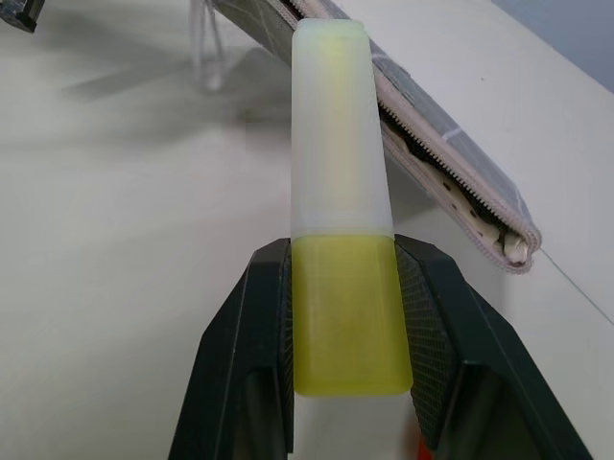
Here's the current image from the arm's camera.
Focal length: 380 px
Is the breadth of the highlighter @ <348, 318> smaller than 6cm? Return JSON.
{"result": true}
